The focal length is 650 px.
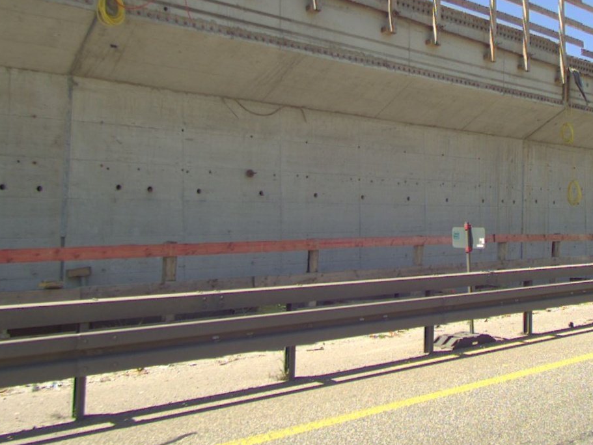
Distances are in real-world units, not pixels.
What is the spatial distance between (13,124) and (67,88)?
82cm

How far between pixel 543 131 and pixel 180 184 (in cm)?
915

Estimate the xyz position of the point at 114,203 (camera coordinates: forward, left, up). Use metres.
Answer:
(9.31, 2.52, 0.25)

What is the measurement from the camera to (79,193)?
9.05m

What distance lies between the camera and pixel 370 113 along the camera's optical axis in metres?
12.0

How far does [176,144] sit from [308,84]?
7.78ft

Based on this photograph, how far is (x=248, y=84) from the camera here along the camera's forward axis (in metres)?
10.2

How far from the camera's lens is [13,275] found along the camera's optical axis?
28.1ft

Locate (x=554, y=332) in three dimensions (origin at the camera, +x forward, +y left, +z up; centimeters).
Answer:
(865, -357, -146)

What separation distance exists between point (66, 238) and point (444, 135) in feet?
25.5

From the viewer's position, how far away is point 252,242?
1059 centimetres

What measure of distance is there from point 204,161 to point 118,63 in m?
1.89

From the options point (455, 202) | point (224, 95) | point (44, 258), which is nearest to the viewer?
point (44, 258)

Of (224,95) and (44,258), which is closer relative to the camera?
(44,258)

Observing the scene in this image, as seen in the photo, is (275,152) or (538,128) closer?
(275,152)

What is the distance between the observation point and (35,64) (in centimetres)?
864

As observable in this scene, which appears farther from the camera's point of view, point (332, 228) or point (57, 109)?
point (332, 228)

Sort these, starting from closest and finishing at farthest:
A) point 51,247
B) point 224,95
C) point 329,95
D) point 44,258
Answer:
point 44,258 < point 51,247 < point 224,95 < point 329,95

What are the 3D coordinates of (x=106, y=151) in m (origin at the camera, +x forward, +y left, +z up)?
(9.26, 2.61, 0.95)

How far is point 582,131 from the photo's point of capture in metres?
15.5

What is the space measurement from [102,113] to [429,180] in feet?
21.7

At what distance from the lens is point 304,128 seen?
11209mm

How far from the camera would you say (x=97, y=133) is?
9.19m
